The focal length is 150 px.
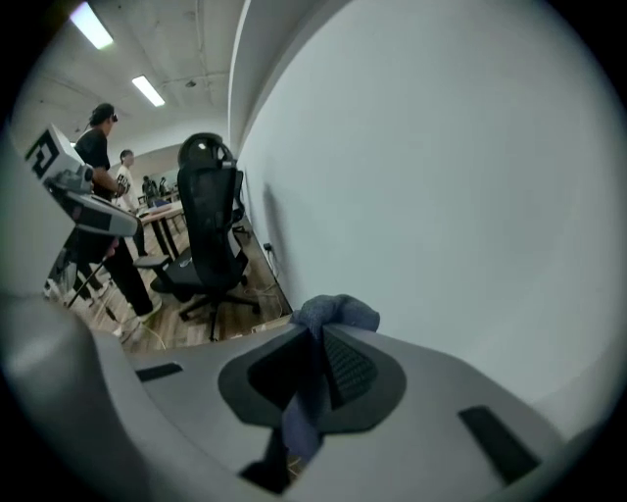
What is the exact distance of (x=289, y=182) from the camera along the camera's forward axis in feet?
1.660

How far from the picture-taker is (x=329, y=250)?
377 millimetres

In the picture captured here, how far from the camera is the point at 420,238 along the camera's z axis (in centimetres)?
16.2

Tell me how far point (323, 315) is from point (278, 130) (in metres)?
0.658

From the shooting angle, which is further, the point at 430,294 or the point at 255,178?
the point at 255,178

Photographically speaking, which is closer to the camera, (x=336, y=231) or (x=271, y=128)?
(x=336, y=231)

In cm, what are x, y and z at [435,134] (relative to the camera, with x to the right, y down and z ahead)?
(12.7, -12.4, 10.7)

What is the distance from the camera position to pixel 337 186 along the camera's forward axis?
283 millimetres

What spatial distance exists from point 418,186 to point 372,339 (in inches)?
6.74

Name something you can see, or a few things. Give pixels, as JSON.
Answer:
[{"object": "cloth", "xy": [334, 316]}]

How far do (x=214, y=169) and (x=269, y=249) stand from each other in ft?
2.207

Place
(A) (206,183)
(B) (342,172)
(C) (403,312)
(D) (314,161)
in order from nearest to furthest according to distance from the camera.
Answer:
(C) (403,312)
(B) (342,172)
(D) (314,161)
(A) (206,183)

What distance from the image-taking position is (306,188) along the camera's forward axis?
16.02 inches

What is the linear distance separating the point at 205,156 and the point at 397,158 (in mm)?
726

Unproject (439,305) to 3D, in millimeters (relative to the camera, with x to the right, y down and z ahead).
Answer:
(160, 71, 153)

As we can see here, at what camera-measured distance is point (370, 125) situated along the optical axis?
170 mm

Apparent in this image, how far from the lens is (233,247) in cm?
80.1

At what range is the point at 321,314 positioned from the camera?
0.105 metres
